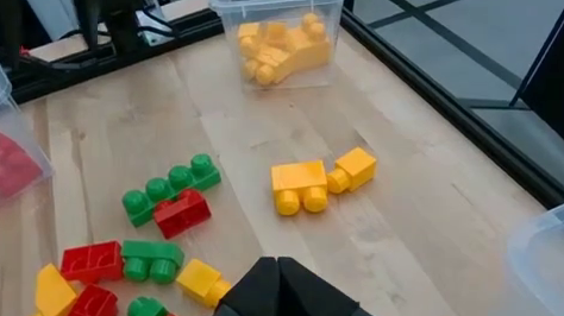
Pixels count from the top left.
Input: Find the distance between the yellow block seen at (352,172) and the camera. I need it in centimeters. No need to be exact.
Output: 44 cm
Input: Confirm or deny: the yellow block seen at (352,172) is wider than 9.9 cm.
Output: no
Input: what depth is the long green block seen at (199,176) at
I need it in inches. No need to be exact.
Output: 19 in
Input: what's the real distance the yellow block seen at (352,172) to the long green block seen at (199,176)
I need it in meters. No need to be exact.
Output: 0.19 m
